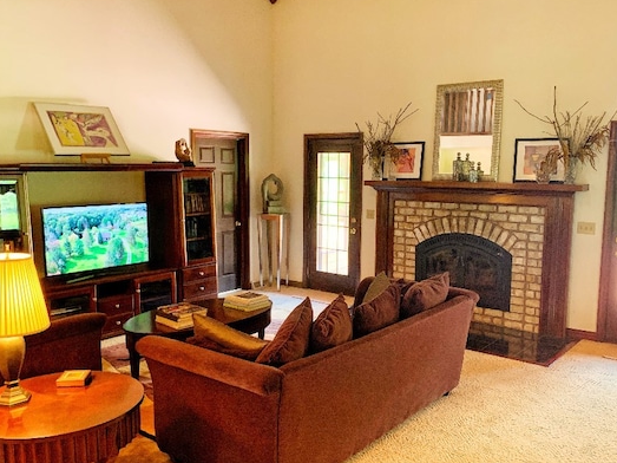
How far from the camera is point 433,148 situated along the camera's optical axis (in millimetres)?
6449

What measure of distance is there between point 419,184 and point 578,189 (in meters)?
1.65

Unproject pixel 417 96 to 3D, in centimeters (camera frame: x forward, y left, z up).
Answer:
(655, -123, 152)

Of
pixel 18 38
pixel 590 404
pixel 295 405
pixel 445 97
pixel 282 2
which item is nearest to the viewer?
pixel 295 405

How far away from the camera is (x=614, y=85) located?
17.3 feet

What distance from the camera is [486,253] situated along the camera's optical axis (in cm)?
613

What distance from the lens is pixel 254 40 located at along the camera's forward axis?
7578 mm

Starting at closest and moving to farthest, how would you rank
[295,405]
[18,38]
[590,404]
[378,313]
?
1. [295,405]
2. [378,313]
3. [590,404]
4. [18,38]

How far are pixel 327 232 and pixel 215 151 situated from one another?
176cm

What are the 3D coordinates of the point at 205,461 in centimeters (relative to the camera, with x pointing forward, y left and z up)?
(301, 54, -120)

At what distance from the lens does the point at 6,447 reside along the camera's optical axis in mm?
2243

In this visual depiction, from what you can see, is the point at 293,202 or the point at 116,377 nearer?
the point at 116,377

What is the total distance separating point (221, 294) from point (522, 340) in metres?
3.71

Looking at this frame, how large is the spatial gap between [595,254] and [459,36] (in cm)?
265

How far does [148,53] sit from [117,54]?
381mm

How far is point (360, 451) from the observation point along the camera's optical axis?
11.0ft

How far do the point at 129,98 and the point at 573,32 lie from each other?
4492mm

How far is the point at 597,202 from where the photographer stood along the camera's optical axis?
5.45 metres

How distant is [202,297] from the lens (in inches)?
254

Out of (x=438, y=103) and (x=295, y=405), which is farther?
(x=438, y=103)

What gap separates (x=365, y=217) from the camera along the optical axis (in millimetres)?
7156

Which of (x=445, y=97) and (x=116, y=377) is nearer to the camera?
(x=116, y=377)

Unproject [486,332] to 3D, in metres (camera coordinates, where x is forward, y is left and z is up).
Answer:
(5.85, -1.82, -1.03)
